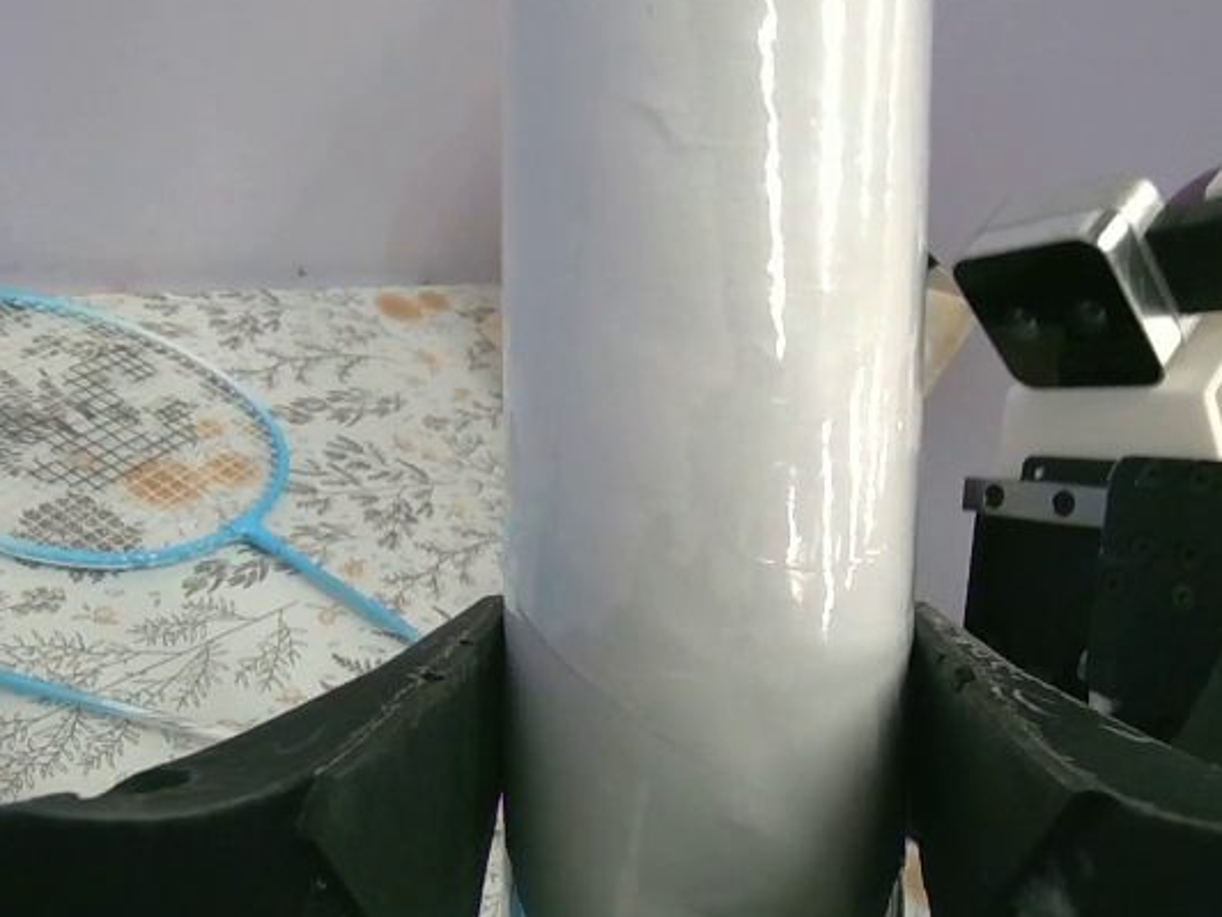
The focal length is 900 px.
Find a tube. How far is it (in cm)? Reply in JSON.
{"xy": [715, 178], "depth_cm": 9.2}
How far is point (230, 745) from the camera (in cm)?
8.6
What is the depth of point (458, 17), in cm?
65.1
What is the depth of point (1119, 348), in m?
0.196
